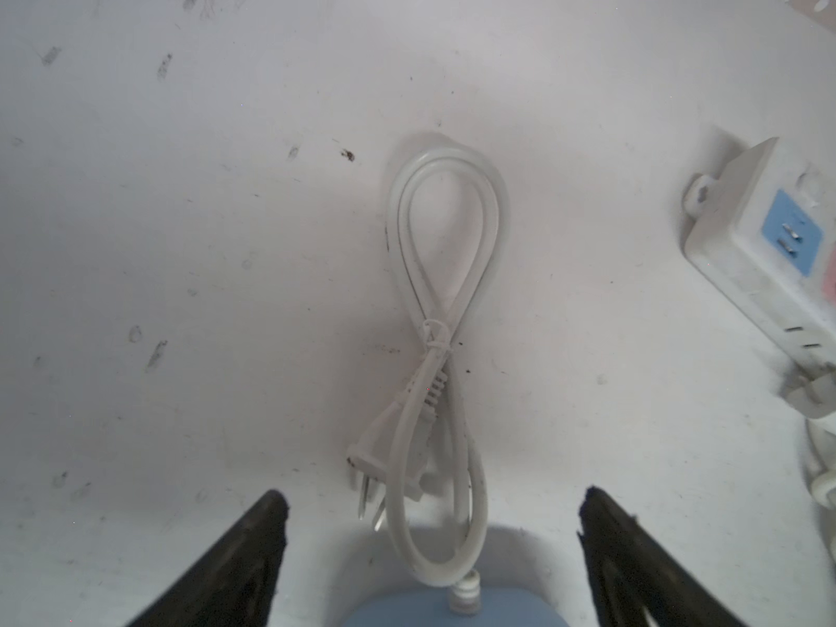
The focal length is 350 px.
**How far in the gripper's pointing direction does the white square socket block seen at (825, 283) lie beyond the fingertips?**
10.1 cm

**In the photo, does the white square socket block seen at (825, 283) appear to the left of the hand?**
no

